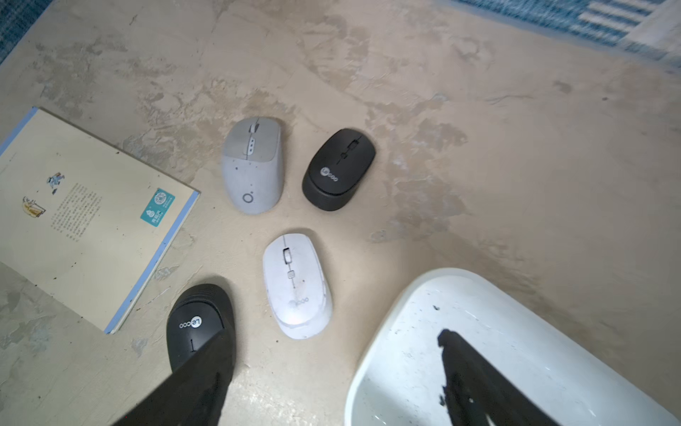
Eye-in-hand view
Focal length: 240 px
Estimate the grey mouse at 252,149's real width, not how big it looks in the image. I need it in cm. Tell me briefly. Somewhere near 6.4 cm.
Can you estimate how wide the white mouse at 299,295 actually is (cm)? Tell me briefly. About 5.8 cm across.
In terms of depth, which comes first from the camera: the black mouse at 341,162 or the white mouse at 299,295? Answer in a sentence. The white mouse sits closer.
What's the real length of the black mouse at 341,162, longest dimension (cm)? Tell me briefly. 9.9 cm.
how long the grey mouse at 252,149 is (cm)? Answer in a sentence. It comes to about 10.6 cm.
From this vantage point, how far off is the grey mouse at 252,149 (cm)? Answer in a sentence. It's 26.2 cm away.
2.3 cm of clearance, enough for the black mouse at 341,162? No
